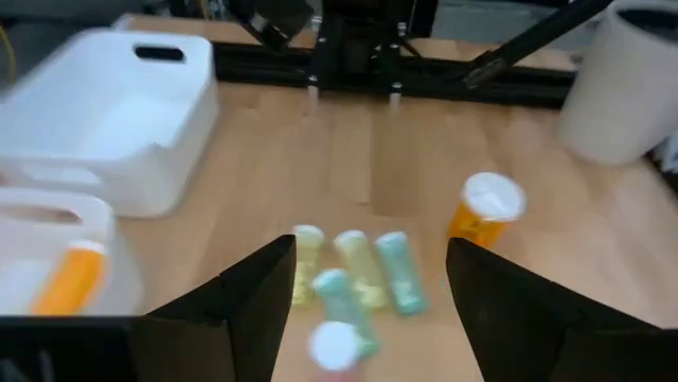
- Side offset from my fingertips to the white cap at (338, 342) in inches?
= left by 0.5
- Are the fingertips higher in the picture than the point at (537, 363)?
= yes
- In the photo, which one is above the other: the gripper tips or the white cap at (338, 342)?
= the gripper tips
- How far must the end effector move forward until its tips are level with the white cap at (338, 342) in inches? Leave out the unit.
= 2.2
